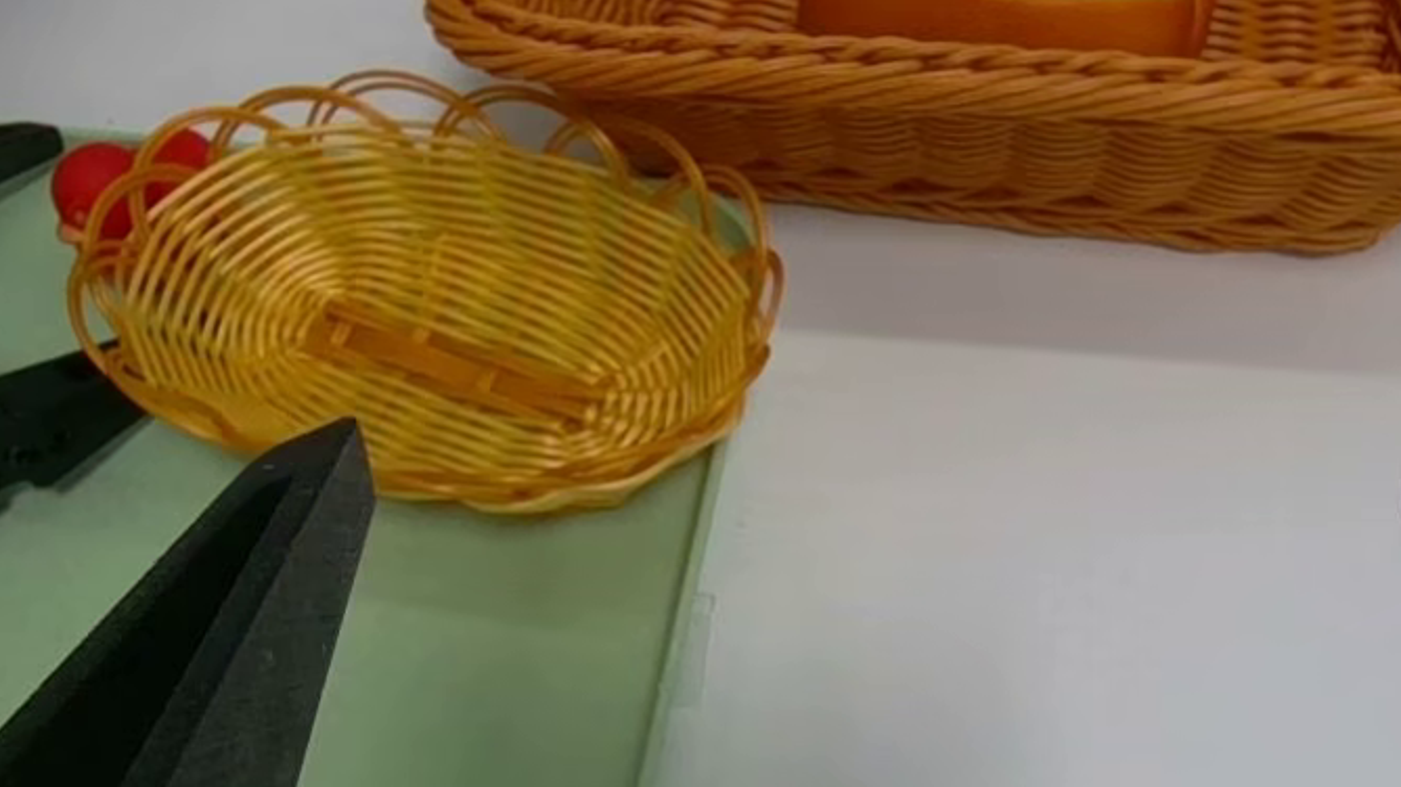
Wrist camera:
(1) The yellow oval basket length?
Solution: About 18.3 cm.
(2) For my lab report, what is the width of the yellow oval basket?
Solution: About 10.8 cm.
